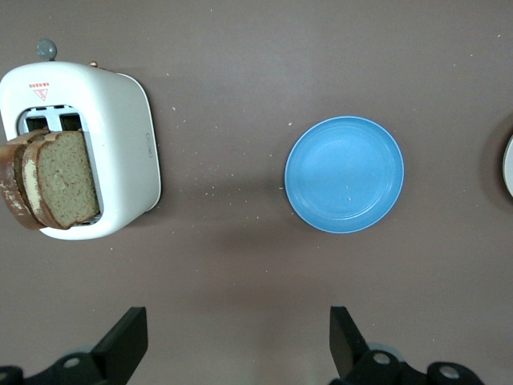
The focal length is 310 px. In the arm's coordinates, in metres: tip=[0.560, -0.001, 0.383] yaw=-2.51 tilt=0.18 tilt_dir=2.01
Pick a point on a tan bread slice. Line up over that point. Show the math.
Tan bread slice: pixel (58, 176)
Going straight down, the gripper lands at: (261, 171)
Error right in the picture: about -0.218 m
Error up in the picture: about 0.038 m
Picture right, in the arm's axes = (cos(yaw), sin(yaw)) = (cos(-2.51), sin(-2.51)) = (-0.807, -0.590)
Picture up, in the arm's axes = (-sin(yaw), cos(yaw)) = (0.590, -0.807)
Move = error right * picture right + error up * picture up = -0.218 * (-0.807, -0.590) + 0.038 * (0.590, -0.807) = (0.198, 0.098) m
Target = tip + move = (0.560, -0.001) + (0.198, 0.098) = (0.758, 0.097) m
Distance to move = sqrt(0.198^2 + 0.098^2) = 0.221 m
Lined up already (within 0.02 m)? 0.221 >= 0.02, so no
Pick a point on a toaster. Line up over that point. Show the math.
Toaster: pixel (58, 95)
Going straight down, the gripper lands at: (261, 171)
Error right in the picture: about -0.233 m
Error up in the picture: about 0.126 m
Picture right, in the arm's axes = (cos(yaw), sin(yaw)) = (cos(-2.51), sin(-2.51)) = (-0.807, -0.590)
Picture up, in the arm's axes = (-sin(yaw), cos(yaw)) = (0.590, -0.807)
Move = error right * picture right + error up * picture up = -0.233 * (-0.807, -0.590) + 0.126 * (0.590, -0.807) = (0.262, 0.036) m
Target = tip + move = (0.560, -0.001) + (0.262, 0.036) = (0.822, 0.035) m
Distance to move = sqrt(0.262^2 + 0.036^2) = 0.264 m
Lined up already (within 0.02 m)? 0.264 >= 0.02, so no
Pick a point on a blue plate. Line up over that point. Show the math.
Blue plate: pixel (345, 170)
Going straight down, the gripper lands at: (261, 171)
Error right in the picture: about 0.144 m
Error up in the picture: about 0.002 m
Picture right, in the arm's axes = (cos(yaw), sin(yaw)) = (cos(-2.51), sin(-2.51)) = (-0.807, -0.590)
Picture up, in the arm's axes = (-sin(yaw), cos(yaw)) = (0.590, -0.807)
Move = error right * picture right + error up * picture up = 0.144 * (-0.807, -0.590) + 0.002 * (0.590, -0.807) = (-0.115, -0.087) m
Target = tip + move = (0.560, -0.001) + (-0.115, -0.087) = (0.445, -0.088) m
Distance to move = sqrt((-0.115)^2 + (-0.087)^2) = 0.144 m
Lined up already (within 0.02 m)? 0.144 >= 0.02, so no
